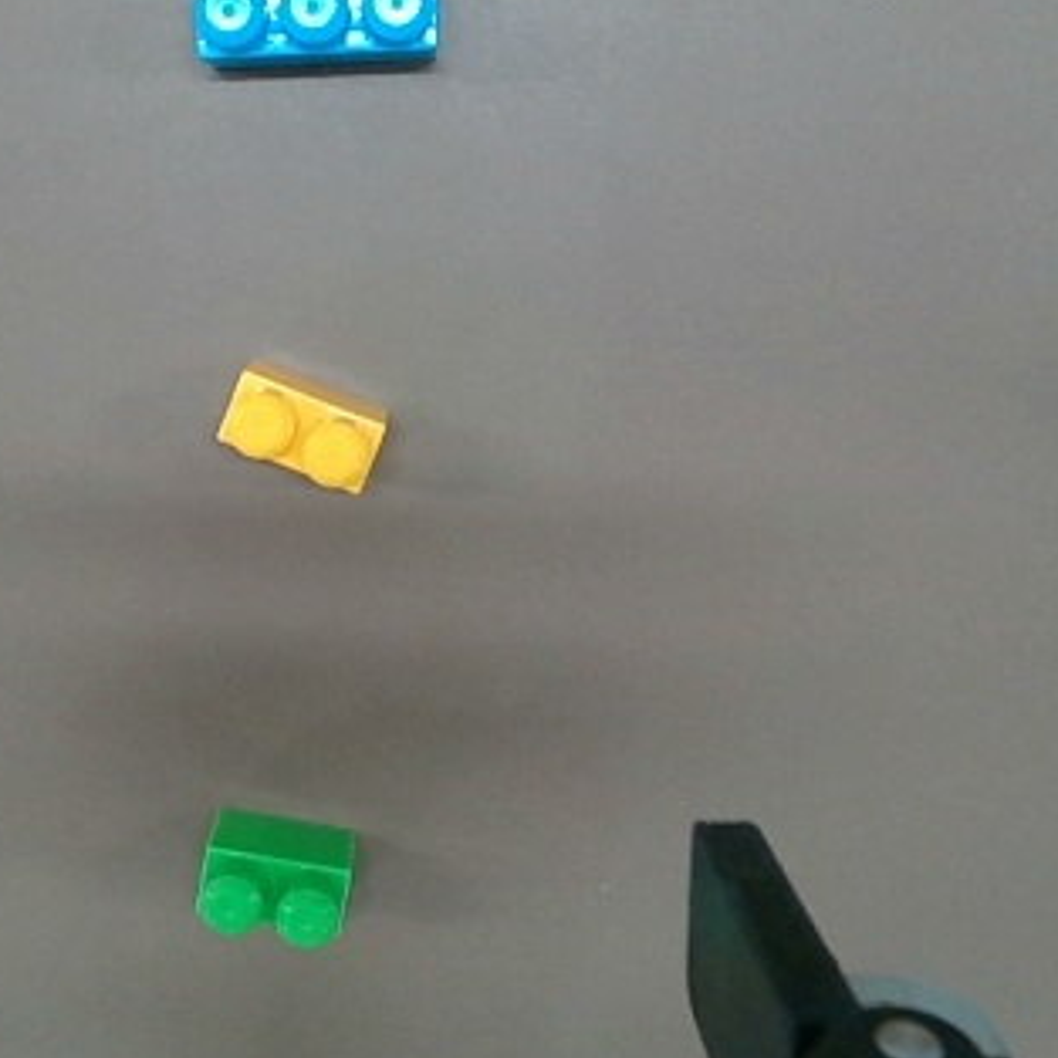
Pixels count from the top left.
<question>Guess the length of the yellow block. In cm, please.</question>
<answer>About 6.3 centimeters, I think.</answer>
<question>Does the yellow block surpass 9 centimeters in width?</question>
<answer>no</answer>
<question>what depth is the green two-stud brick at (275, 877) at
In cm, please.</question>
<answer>54.7 centimeters, roughly.</answer>
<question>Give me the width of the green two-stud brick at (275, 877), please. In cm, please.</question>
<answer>Maybe 6.5 centimeters.</answer>
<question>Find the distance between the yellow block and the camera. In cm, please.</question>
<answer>I'd say 52.4 centimeters.</answer>
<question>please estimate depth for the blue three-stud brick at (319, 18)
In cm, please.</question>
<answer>Approximately 49.9 centimeters.</answer>
